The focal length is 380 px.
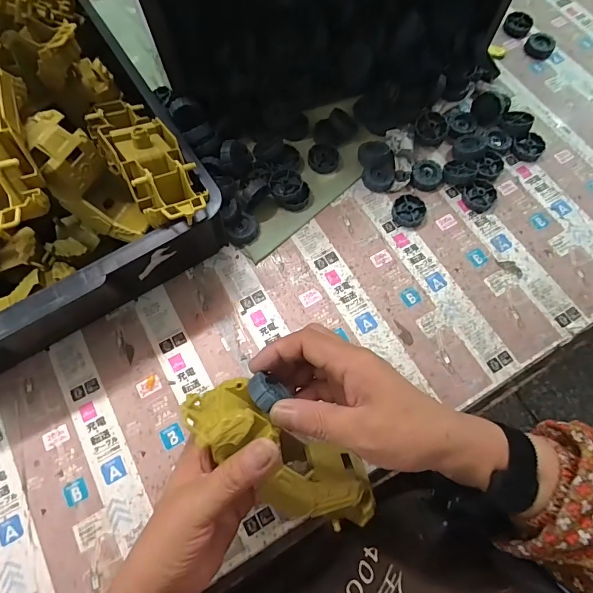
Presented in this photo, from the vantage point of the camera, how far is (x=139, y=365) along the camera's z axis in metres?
0.389

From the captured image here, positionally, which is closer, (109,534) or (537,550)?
(537,550)

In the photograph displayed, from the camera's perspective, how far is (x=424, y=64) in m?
0.471

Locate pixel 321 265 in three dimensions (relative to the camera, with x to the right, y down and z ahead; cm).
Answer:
(2.8, -3.6, 43.2)

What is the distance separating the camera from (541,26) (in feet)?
1.828

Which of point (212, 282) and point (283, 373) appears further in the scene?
point (212, 282)

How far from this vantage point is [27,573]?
1.067ft

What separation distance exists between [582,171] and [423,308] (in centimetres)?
27.9

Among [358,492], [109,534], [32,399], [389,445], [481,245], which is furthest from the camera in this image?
[481,245]

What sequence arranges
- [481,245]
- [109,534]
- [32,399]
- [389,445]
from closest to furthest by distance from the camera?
[389,445] < [109,534] < [32,399] < [481,245]

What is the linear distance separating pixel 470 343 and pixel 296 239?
0.733ft

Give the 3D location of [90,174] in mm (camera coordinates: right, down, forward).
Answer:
(-188, -111, 343)

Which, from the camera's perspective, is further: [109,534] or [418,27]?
[418,27]

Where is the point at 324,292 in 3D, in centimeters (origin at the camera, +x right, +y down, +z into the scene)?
(3.2, -0.5, 42.0)

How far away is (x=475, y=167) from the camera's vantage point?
0.455m

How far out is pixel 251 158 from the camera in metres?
0.473

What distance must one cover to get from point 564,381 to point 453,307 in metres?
0.835

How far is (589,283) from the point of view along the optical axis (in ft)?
1.364

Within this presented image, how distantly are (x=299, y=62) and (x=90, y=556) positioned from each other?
553 mm

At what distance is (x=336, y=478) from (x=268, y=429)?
0.257 feet

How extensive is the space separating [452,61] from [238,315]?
414 millimetres

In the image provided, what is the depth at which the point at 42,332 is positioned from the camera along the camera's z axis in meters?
0.378

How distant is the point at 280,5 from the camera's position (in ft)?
1.352
